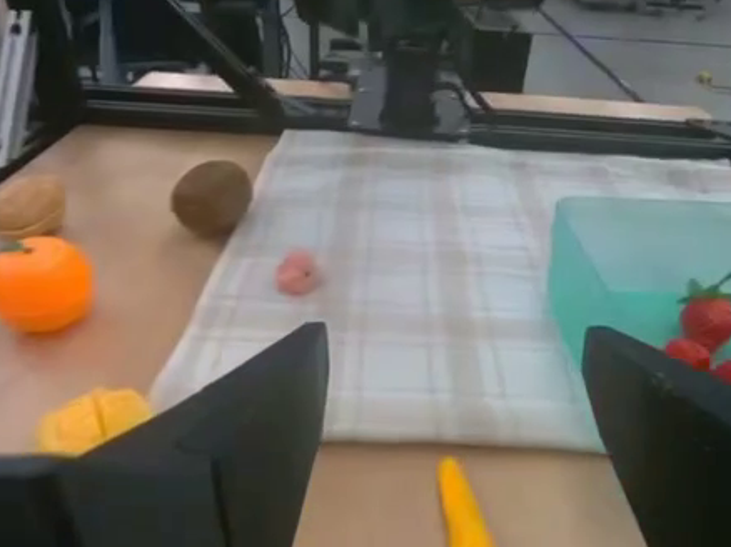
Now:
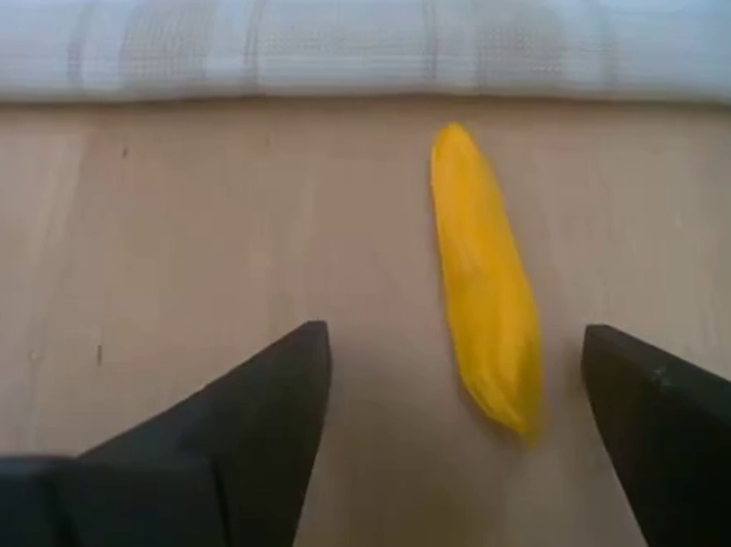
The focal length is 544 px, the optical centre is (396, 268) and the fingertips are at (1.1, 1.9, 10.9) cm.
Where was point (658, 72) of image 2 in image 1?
[538, 436]
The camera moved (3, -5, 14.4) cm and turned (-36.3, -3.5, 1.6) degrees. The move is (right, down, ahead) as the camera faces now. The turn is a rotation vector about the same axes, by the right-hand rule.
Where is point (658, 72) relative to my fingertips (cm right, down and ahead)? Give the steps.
Same point in image 1: (538, 436)
Lens distortion: small
Corrected for the turn = (538, 436) rotated by (36.3, 3.5, -1.6) degrees = (577, 74)
Shift in x = 577 − 658 = -81 px
Pixels from centre = 577 − 396 = 181 px
Depth = (focal length × move right − pixels from centre × move ahead) / shift = (544 × 3 − 181 × 14.4) / (-81) = (1632 − 2606.4) / (-81) = -974.4 / (-81) = 12.0 cm
Right of the camera = (x − centre x) × depth / focal length = (658 − 396) × 12.0 / 544 = 5.8 cm
Down from the camera = (y − centre y) × depth / focal length = (72 − 268) × 12.0 / 544 = -4.3 cm
From the fingertips = (right, down, depth) − fingertips = (5.8, -4.3, 12.0) − (1.1, 1.9, 10.9) = (4.7, -6.2, 1.1) cm
Is that point where the fingertips would close? no
